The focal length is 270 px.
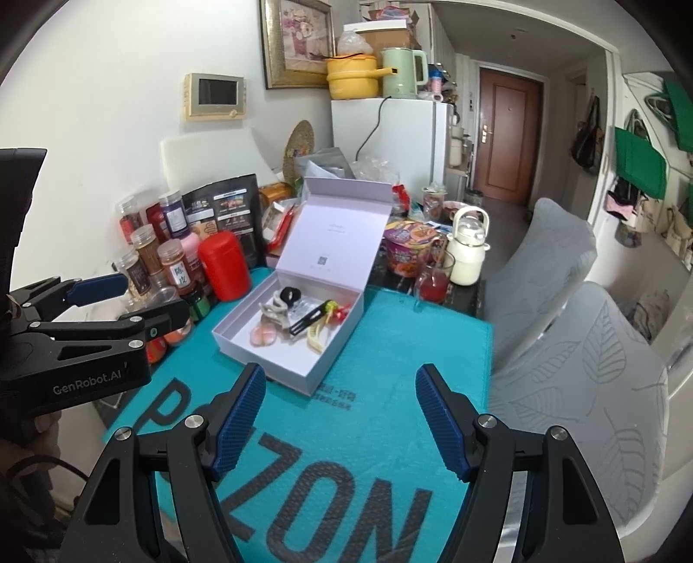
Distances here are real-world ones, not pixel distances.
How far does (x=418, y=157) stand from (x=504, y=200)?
321.6 centimetres

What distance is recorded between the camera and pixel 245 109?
26.58 inches

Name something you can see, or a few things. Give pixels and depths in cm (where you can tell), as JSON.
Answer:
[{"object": "teal mailer", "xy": [346, 433], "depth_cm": 37.0}, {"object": "pale lilac box", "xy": [242, 342]}]

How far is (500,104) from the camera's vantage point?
2400 mm

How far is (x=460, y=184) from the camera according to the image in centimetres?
157.6

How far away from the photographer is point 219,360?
48.5 cm

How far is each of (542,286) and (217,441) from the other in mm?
804

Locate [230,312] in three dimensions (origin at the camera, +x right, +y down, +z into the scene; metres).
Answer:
(-0.224, 0.035, 0.511)

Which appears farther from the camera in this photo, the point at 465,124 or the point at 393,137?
the point at 465,124

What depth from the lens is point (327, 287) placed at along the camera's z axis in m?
0.571

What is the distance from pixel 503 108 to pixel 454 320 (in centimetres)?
374.7

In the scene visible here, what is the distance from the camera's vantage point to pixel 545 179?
2400 millimetres

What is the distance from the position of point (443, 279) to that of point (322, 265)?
0.263m

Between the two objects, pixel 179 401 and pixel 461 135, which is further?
pixel 461 135

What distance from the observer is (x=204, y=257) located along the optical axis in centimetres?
55.1

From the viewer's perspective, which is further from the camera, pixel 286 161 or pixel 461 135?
pixel 461 135

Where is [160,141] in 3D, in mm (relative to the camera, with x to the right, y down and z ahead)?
(-470, -403, 494)

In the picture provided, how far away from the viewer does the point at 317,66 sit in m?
0.822
